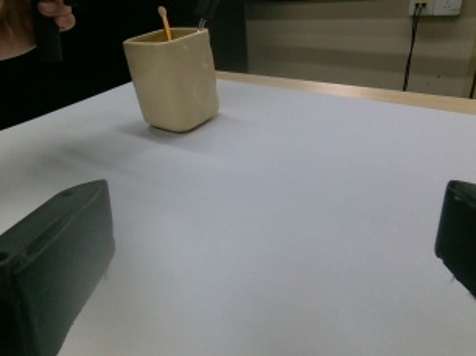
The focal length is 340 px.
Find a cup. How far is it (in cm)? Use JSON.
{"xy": [173, 78], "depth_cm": 38.0}
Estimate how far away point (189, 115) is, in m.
0.410
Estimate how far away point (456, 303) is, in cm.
18.3
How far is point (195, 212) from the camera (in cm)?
28.2
